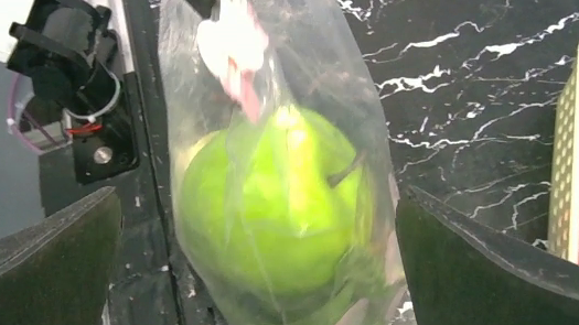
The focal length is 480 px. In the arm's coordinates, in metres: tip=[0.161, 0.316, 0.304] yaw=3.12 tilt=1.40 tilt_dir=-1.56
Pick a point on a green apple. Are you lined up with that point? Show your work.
Green apple: at (275, 218)
Going straight down, the gripper lands at: (272, 223)
Error right in the picture ≈ 0.002 m
Error up in the picture ≈ 0.001 m
Picture right, in the arm's axes = (cos(yaw), sin(yaw)) = (cos(3.12), sin(3.12)) = (-1.000, 0.022)
Picture up, in the arm's axes = (-sin(yaw), cos(yaw)) = (-0.022, -1.000)
Move = error right × picture right + error up × picture up = 0.002 × (-1.000, 0.022) + 0.001 × (-0.022, -1.000) = (-0.002, -0.001) m
New position = tip + move = (0.161, 0.316) + (-0.002, -0.001) = (0.159, 0.315) m
Length of the move = √((-0.002)² + (-0.001)²) = 0.002 m
Lined up (within 0.02 m)? 0.002 < 0.02, so yes
